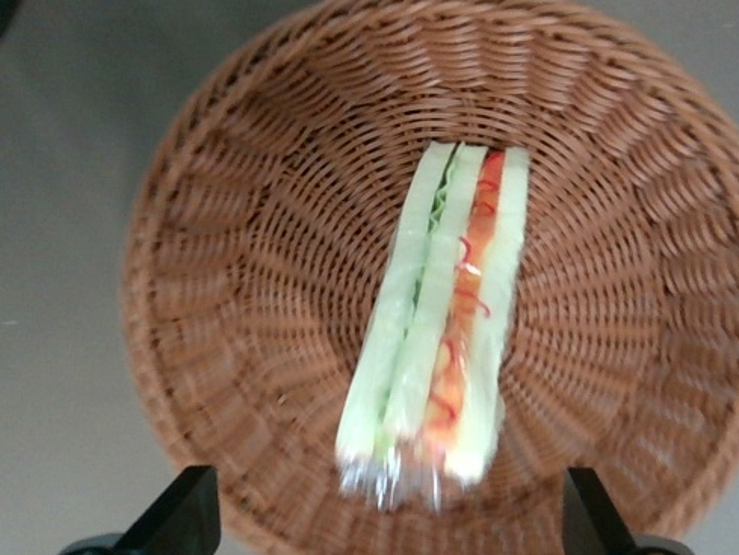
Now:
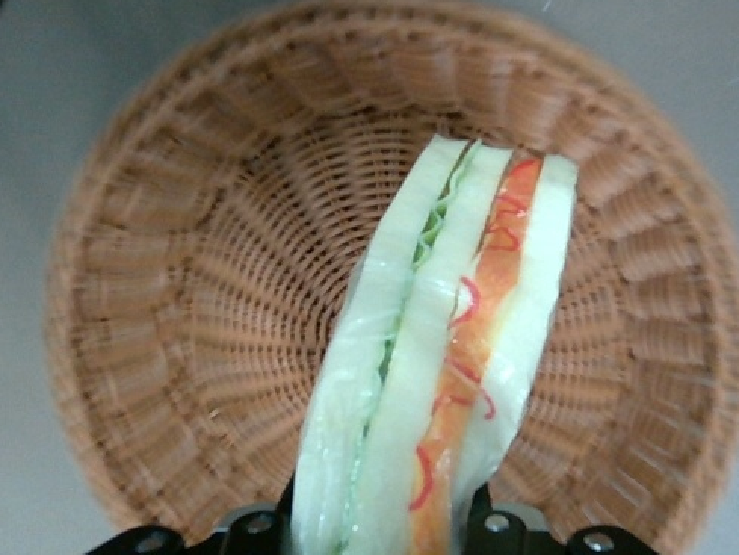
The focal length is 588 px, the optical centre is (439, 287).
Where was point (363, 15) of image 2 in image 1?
[392, 3]
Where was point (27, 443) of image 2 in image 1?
[104, 455]
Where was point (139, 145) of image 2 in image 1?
[195, 150]
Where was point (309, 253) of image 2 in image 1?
[357, 235]
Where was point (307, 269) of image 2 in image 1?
[357, 250]
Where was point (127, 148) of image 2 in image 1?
[184, 154]
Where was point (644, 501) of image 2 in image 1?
[697, 421]
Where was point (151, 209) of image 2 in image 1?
[208, 210]
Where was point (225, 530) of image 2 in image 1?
on the gripper
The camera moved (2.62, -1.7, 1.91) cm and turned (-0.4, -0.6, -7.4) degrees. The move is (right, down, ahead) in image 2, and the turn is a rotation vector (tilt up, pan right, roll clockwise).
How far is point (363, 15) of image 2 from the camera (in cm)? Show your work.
Same point in image 1: (392, 3)
Lens distortion: small
With the camera's turn undone = (392, 3) rotated by (0.4, 0.6, 7.4) degrees = (435, -5)
Parallax in x = 435 - 363 = 72 px
Pixels from centre = 435 - 439 = -4 px
Depth = (focal length * move right - pixels from centre * move ahead) / parallax = (588 * 2.62 - (-4) * 1.91) / 72 = (1540.56 - (-7.64)) / 72 = 1548.2 / 72 = 21.5 cm
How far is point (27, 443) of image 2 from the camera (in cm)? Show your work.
Same point in image 1: (104, 455)
Lens distortion: small
With the camera's turn undone = (104, 455) rotated by (0.4, 0.6, 7.4) degrees = (94, 406)
Parallax in x = 94 - 27 = 67 px
Pixels from centre = 94 - 439 = -345 px
Depth = (focal length * move right - pixels from centre * move ahead) / parallax = (588 * 2.62 - (-345) * 1.91) / 67 = (1540.56 - (-658.95)) / 67 = 2199.51 / 67 = 32.8 cm
